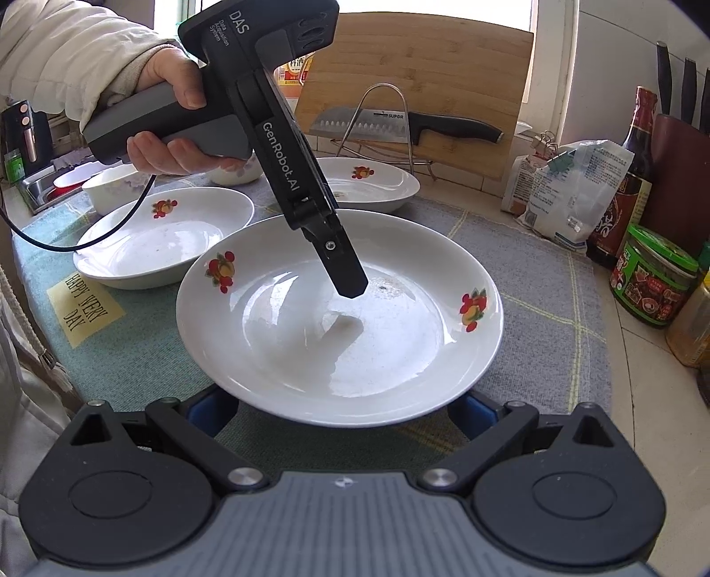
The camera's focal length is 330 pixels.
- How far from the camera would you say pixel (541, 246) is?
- Depth: 0.339 meters.
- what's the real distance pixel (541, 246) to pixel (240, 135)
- Best guess: 0.341 meters.
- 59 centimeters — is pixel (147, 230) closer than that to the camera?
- Yep
